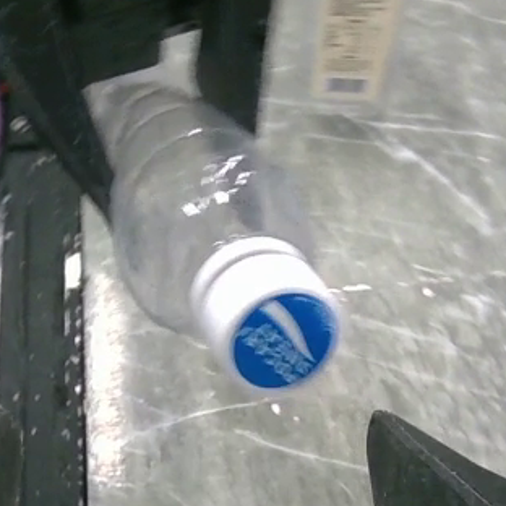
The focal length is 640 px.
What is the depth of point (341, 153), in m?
0.513
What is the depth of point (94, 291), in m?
0.484
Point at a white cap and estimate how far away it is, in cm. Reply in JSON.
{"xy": [265, 310], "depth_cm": 13.8}
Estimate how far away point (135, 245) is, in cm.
18.6
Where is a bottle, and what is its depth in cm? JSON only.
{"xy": [211, 234], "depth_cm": 16.5}
